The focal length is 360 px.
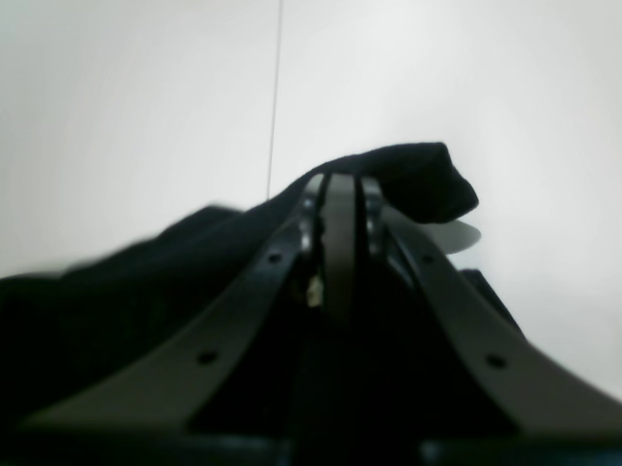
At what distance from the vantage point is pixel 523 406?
0.149 ft

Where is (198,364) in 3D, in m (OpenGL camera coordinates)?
(-0.018, -0.021, -0.060)

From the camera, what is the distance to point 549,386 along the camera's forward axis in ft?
0.160

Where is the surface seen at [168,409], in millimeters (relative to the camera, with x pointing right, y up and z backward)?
(-19, -24, -50)

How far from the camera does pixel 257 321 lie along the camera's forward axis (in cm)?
6.9

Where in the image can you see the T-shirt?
[427,178]

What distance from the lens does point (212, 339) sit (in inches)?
2.57

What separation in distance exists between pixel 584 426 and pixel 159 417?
0.055m

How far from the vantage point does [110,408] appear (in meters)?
0.051

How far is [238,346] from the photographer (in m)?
0.063

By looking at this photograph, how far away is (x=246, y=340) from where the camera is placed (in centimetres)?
6.4

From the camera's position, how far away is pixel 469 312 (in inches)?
2.60
